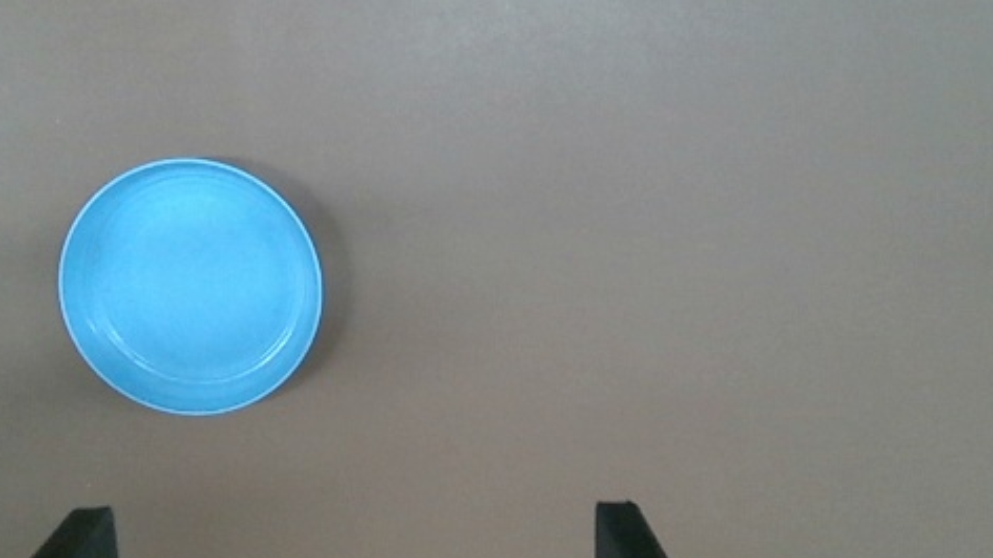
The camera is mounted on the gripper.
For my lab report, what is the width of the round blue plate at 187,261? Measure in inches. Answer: roughly 7.7 in
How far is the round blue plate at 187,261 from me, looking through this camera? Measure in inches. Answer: roughly 24.4 in
